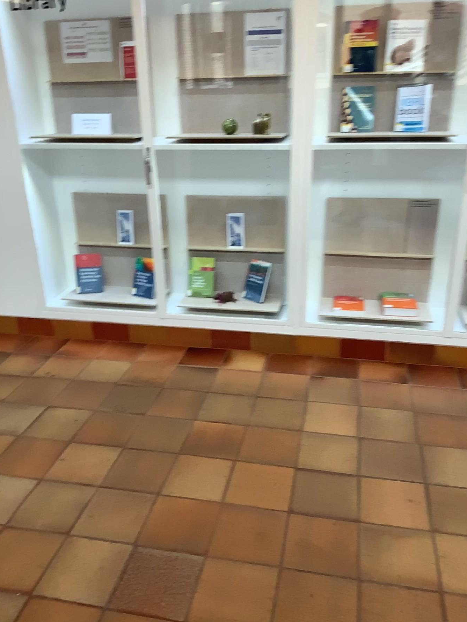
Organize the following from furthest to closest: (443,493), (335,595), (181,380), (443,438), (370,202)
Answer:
(370,202) > (181,380) > (443,438) > (443,493) > (335,595)

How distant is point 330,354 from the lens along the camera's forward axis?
312 cm

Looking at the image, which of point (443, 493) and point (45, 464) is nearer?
point (443, 493)

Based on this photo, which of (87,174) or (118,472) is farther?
(87,174)

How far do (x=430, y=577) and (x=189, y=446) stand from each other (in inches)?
42.0

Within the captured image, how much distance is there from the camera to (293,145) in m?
3.09

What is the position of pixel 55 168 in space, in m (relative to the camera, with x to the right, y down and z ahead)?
(-1.10, -0.88, 3.44)

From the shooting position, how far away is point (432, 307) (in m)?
3.18

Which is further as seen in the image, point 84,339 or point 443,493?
point 84,339

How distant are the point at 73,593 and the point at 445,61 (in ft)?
9.39

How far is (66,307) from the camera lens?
11.2 ft

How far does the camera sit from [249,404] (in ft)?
8.85

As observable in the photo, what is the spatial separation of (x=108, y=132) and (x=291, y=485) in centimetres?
219

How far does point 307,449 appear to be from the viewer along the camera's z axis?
237 cm

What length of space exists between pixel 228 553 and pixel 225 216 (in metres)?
2.02

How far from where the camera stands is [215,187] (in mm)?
3286

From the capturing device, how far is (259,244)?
3366 mm

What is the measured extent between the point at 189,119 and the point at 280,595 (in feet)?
7.96

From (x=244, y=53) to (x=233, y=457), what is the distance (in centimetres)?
208

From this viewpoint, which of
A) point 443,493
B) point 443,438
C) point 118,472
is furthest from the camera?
point 443,438

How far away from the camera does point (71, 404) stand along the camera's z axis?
108 inches

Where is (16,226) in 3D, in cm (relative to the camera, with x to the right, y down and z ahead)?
(-127, -49, 325)

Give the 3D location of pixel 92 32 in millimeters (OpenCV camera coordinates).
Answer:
(-780, -1536, 3071)
